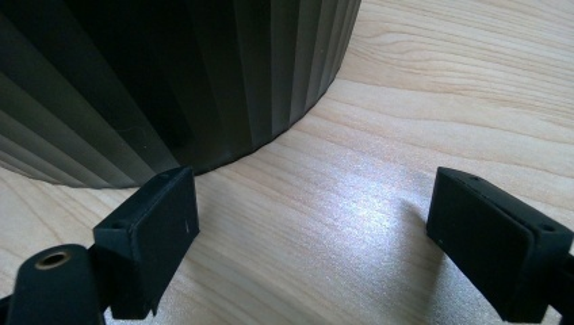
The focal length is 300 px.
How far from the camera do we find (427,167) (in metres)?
0.112

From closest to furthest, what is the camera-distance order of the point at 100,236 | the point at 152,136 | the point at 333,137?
1. the point at 100,236
2. the point at 152,136
3. the point at 333,137

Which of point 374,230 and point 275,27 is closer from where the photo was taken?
point 275,27

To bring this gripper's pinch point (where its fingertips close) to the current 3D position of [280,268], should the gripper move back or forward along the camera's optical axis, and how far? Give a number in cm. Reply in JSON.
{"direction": "back", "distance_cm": 1.8}

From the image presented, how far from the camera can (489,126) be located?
121mm

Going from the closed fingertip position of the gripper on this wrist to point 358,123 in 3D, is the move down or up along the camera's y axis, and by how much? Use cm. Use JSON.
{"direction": "up", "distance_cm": 2.2}

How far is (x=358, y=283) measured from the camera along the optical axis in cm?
9.2

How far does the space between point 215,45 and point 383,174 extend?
0.248 feet

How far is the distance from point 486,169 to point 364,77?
2.45 inches

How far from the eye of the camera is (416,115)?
123mm

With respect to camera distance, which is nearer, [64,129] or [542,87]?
[64,129]

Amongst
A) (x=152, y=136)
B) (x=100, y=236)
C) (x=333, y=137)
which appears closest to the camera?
(x=100, y=236)

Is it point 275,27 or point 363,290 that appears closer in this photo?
point 275,27

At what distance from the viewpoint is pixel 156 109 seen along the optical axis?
0.236 ft

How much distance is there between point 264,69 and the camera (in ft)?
0.261

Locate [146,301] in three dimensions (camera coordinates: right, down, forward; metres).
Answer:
(-0.029, 0.029, 0.061)

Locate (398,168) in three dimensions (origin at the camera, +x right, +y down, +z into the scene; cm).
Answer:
(4.3, 0.2, 11.1)

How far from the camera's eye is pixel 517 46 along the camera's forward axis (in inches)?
5.66

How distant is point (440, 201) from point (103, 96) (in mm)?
89

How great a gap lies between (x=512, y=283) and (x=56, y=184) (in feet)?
0.466

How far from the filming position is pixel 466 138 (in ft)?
0.386

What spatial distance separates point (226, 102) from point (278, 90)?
0.060 ft

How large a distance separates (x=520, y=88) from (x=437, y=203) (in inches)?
3.54

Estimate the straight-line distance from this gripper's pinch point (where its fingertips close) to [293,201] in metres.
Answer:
0.012

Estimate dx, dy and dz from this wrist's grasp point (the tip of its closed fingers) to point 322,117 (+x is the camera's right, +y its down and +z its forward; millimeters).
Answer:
(6, -25, 11)

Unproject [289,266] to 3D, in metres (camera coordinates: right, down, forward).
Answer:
(0.001, 0.033, 0.095)

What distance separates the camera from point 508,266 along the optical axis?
6.2 centimetres
